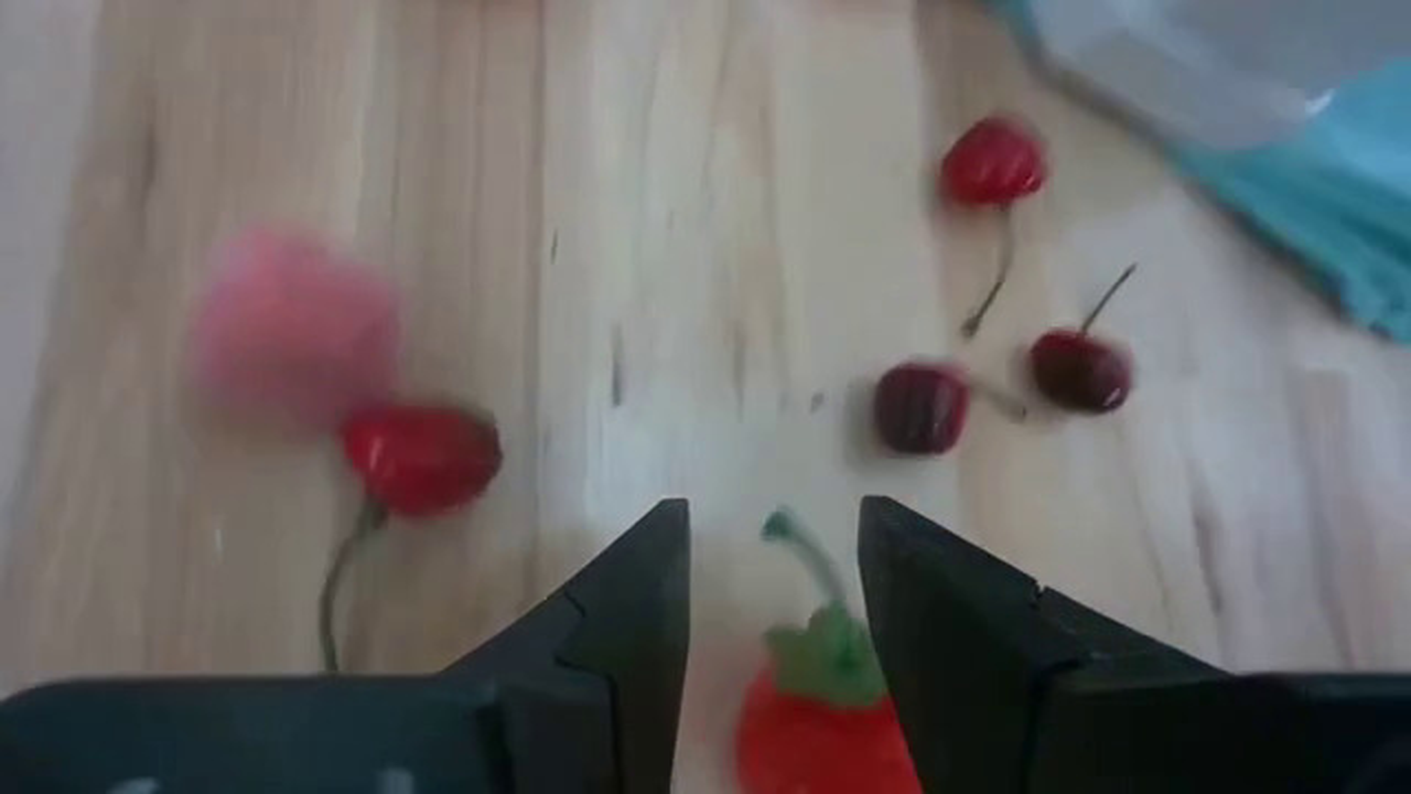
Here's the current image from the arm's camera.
Horizontal move in the image needed to bring the small red cherry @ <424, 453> to the teal cloth @ <1315, 186>: right.
The answer for where the teal cloth @ <1315, 186> is vertically in the image relative to the small red cherry is up.
Pushing the teal cloth @ <1315, 186> to the small red cherry moves it, in depth from the camera, closer
